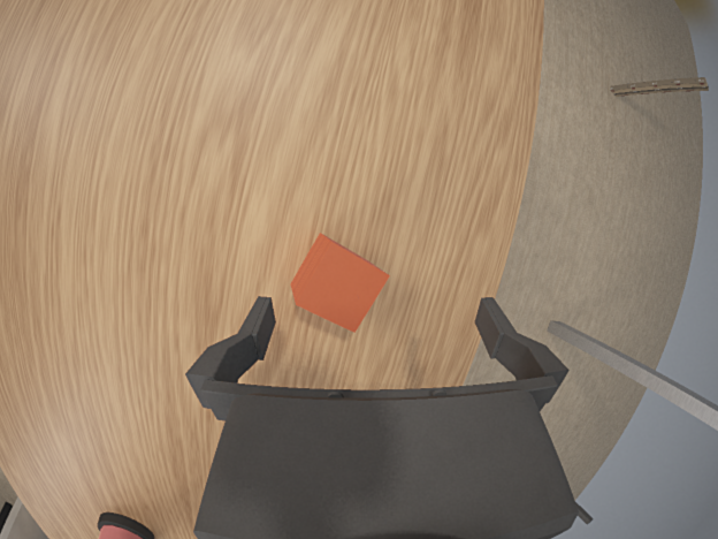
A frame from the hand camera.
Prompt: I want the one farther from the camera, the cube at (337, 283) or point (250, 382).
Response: point (250, 382)

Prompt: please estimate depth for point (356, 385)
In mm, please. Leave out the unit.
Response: 278

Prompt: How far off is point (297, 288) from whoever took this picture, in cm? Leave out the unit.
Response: 21.1

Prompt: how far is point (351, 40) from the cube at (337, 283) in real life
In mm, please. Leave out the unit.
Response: 192

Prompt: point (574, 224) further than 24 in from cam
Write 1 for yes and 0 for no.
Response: 1

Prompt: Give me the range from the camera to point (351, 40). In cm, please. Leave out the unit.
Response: 20.1

